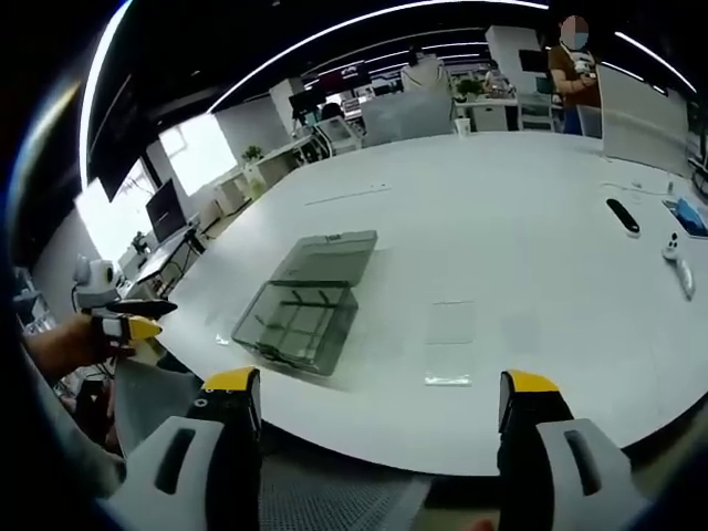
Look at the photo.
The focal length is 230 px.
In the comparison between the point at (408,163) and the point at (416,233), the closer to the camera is the point at (416,233).
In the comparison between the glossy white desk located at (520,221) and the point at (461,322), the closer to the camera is the point at (461,322).
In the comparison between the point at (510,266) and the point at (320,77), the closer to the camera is the point at (510,266).
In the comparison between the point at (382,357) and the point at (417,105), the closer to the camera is the point at (382,357).
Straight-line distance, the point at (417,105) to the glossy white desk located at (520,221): 109.4 centimeters.
